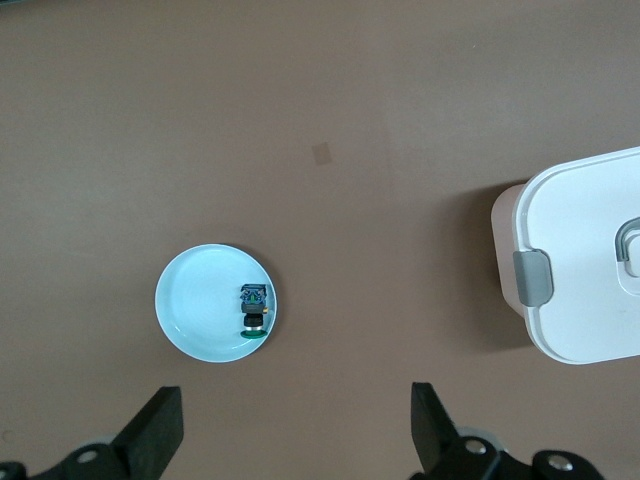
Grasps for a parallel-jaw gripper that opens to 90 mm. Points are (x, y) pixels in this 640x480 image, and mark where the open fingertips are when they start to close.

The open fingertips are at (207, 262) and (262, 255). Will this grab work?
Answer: No

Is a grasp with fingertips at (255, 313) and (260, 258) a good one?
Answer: No

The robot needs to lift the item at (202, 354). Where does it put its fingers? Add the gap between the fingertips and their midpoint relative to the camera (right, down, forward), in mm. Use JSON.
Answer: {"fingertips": [[239, 326], [279, 326]], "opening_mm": 61, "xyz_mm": [-98, 126, 594]}

